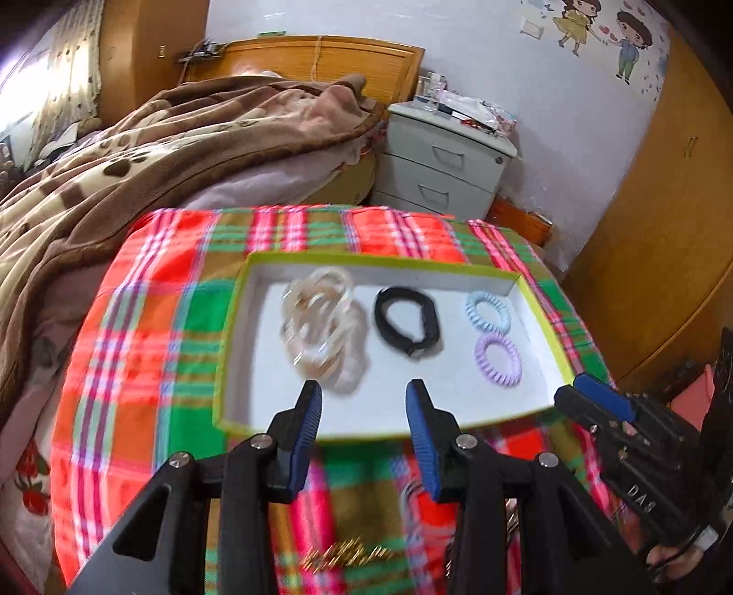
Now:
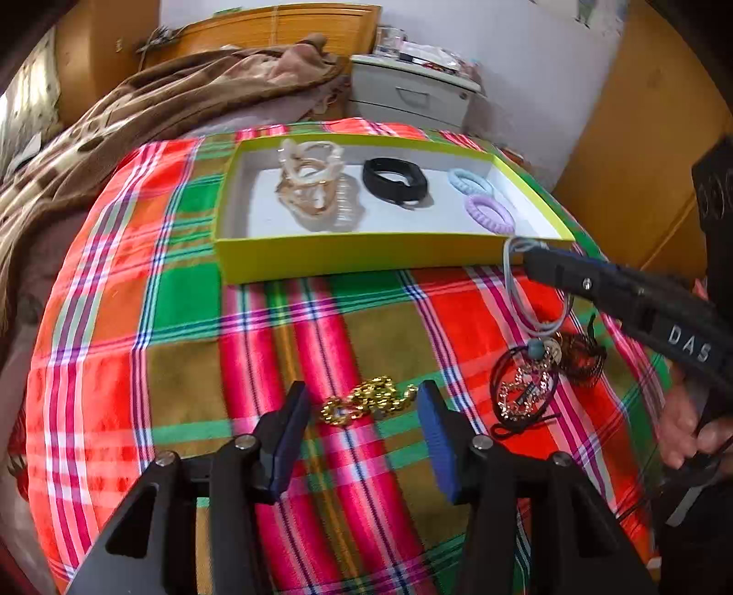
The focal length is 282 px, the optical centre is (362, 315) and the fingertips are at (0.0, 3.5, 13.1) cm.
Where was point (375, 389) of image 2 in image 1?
[349, 548]
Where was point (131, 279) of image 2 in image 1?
[143, 403]
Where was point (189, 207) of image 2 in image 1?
[197, 323]
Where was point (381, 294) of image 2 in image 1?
[369, 469]
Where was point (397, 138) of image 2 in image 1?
[418, 255]
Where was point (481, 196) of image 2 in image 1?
[494, 335]
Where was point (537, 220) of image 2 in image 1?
[546, 359]
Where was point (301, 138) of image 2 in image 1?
[314, 255]
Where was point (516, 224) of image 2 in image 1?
[524, 370]
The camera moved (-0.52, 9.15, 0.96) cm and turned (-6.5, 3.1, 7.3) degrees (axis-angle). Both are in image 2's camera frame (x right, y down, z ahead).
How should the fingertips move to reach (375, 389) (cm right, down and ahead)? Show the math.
Match in image 1: (349, 548)
Lens distortion: too large to triangulate
Depth by eye: about 13.2 cm
Right of the camera = (x - centre x) * depth / focal length = (375 - 362) * 13.2 / 282 = 0.6 cm
Down from the camera = (y - centre y) * depth / focal length = (389 - 315) * 13.2 / 282 = 3.5 cm
Offset = (right, down, depth) - fingertips = (0.6, 3.5, 13.2) - (0.0, 3.5, 13.1) = (0.6, 0.0, 0.1) cm
Would the fingertips close on that exact spot? yes
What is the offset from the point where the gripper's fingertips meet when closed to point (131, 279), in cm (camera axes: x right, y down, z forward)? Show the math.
Match in image 1: (143, 403)
Lens distortion: too large to triangulate
Depth by eye: about 14.1 cm
Right of the camera: about -15.5 cm
Down from the camera: about -2.4 cm
Offset = (right, down, depth) - fingertips = (-15.5, -2.4, 14.1) - (0.0, 3.5, 13.1) = (-15.5, -5.9, 1.0) cm
Would the fingertips close on that exact spot? no
